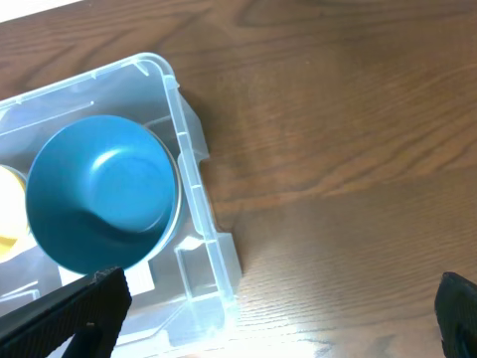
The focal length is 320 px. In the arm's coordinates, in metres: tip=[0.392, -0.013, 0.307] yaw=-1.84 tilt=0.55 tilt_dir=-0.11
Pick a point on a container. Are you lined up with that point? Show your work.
Container: pixel (184, 308)
Spot straight below the gripper: (301, 233)
Gap right in the picture ≈ -0.150 m
Gap up in the picture ≈ -0.097 m
Picture right, in the arm's axes = (cos(yaw), sin(yaw)) = (cos(-1.84), sin(-1.84)) = (-0.266, -0.964)
Picture up, in the arm's axes = (-sin(yaw), cos(yaw)) = (0.964, -0.266)
Move = gap right × picture right + gap up × picture up = -0.150 × (-0.266, -0.964) + (-0.097) × (0.964, -0.266) = (-0.054, 0.170) m
New position = tip + move = (0.392, -0.013) + (-0.054, 0.170) = (0.338, 0.157) m
Length of the move = √((-0.054)² + 0.170²) = 0.178 m
Lined up (within 0.02 m)? 0.178 ≥ 0.02, so no
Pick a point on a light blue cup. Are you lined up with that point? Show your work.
Light blue cup: pixel (104, 183)
Spot straight below the gripper: (301, 233)
Gap right in the picture ≈ -0.240 m
Gap up in the picture ≈ 0.059 m
Picture right, in the arm's axes = (cos(yaw), sin(yaw)) = (cos(-1.84), sin(-1.84)) = (-0.266, -0.964)
Picture up, in the arm's axes = (-sin(yaw), cos(yaw)) = (0.964, -0.266)
Move = gap right × picture right + gap up × picture up = -0.240 × (-0.266, -0.964) + 0.059 × (0.964, -0.266) = (0.121, 0.216) m
New position = tip + move = (0.392, -0.013) + (0.121, 0.216) = (0.513, 0.203) m
Length of the move = √(0.121² + 0.216²) = 0.248 m
Lined up (within 0.02 m)? 0.248 ≥ 0.02, so no
